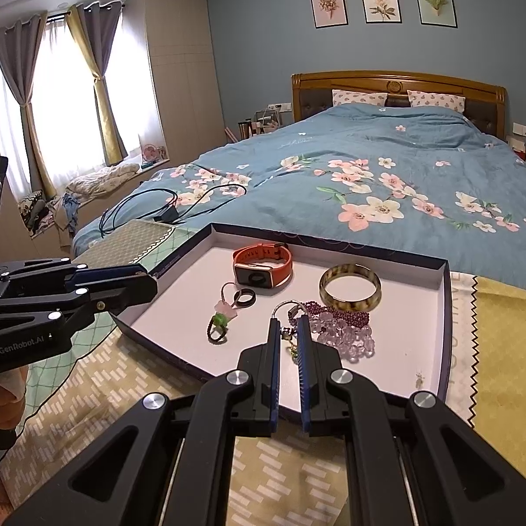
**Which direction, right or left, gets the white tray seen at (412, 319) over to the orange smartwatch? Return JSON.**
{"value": "left"}

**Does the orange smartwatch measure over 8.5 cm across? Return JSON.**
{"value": false}

